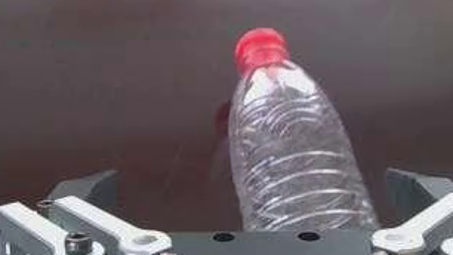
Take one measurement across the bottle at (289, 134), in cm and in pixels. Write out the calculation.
True size ≈ 5.3 cm
Edge pixels: (229, 148), (341, 123)
Size in the image = √((341 − 229)² + (148 − 123)²) = 115 px
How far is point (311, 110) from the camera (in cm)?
27.0
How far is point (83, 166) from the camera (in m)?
0.313
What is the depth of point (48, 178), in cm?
30.1
